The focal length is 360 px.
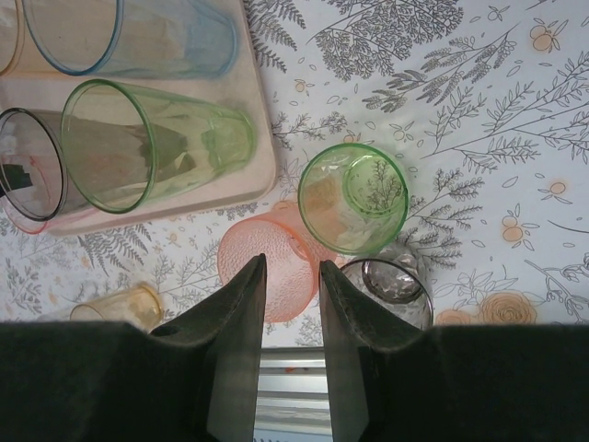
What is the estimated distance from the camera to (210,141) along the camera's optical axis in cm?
26.5

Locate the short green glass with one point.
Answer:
(354, 198)

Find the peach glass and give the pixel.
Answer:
(266, 267)

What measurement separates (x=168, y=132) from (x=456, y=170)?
0.207m

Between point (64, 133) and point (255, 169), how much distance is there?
0.157 metres

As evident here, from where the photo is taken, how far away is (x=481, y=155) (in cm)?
26.5

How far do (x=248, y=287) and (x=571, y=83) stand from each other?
0.256m

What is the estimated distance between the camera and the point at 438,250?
0.294m

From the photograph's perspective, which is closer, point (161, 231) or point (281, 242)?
point (281, 242)

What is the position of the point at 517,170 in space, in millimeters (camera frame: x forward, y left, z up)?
(258, -159, 35)

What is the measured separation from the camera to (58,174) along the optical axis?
0.847 ft

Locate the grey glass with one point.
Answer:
[397,290]

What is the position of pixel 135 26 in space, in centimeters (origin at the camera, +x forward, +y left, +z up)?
(21.3, 9.6, 11.5)

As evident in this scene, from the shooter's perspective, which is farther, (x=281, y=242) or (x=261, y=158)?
(x=261, y=158)

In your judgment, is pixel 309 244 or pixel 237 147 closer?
pixel 309 244

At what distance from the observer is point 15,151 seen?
0.905 feet

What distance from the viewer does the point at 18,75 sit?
0.255m

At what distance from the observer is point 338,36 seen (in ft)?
0.945

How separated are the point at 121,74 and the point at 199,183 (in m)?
0.089

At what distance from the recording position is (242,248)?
254 mm
